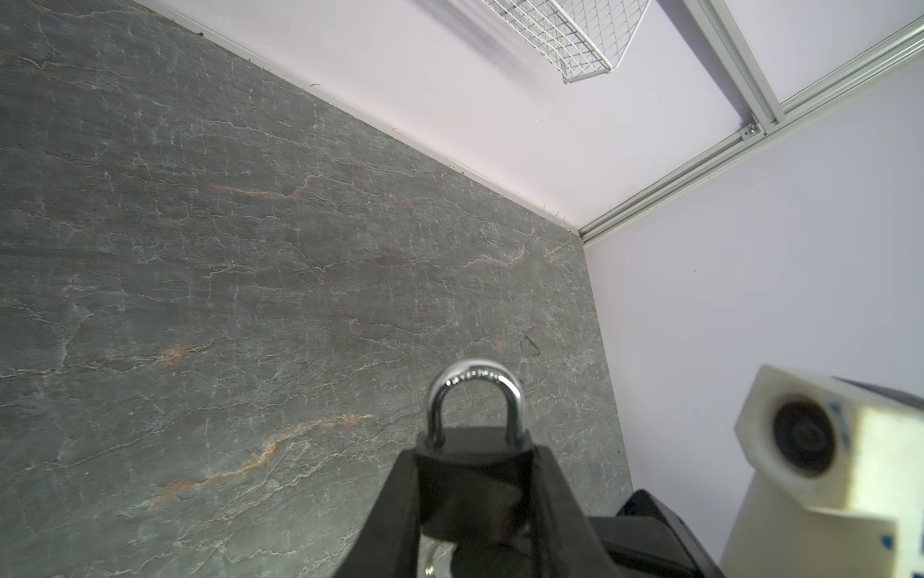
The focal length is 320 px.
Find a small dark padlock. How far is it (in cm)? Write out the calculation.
Position in the image: (473, 462)
Endpoints: (415, 451), (531, 450)
Span in the image = sqrt((531 - 415)^2 + (451 - 450)^2) = 116 px
True span ≈ 3.1 cm
Distance = focal length * true span / span in the image = 320 * 3.1 / 116 = 8.6 cm
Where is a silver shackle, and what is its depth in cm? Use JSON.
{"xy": [467, 370], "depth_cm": 8.4}
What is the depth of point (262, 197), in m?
0.374
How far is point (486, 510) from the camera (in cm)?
8.2
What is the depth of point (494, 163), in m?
0.643
